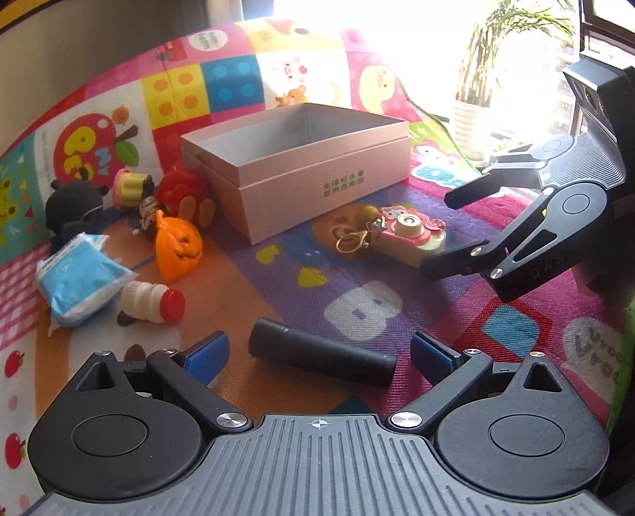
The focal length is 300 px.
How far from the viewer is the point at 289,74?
457mm

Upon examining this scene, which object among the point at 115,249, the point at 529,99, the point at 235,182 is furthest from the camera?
the point at 529,99

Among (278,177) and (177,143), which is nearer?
(278,177)

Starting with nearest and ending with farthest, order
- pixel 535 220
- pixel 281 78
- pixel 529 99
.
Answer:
pixel 535 220
pixel 281 78
pixel 529 99

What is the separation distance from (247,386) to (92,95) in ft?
1.564

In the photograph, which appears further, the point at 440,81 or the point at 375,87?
the point at 440,81

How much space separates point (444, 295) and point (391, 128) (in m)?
0.177

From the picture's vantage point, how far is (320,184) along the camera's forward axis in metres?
0.246

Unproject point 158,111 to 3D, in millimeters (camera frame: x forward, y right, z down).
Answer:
(359, -241, -228)

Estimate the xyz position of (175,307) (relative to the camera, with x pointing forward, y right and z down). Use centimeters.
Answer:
(17.4, -9.2, 2.9)

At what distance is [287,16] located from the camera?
455mm

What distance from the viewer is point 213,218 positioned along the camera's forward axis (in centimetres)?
27.9

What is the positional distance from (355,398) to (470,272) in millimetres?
99

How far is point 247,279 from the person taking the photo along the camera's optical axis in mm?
209

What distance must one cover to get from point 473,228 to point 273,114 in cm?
30.4

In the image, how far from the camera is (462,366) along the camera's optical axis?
0.085 meters

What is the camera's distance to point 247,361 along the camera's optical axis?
156 mm

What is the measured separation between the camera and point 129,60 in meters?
0.341

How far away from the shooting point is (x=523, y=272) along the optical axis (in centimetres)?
12.0

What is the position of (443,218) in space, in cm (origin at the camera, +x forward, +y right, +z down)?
(25.3, 11.5, -4.0)

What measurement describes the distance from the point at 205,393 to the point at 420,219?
0.632ft

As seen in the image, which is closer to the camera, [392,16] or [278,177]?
[278,177]

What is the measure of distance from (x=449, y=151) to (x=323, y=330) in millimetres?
577
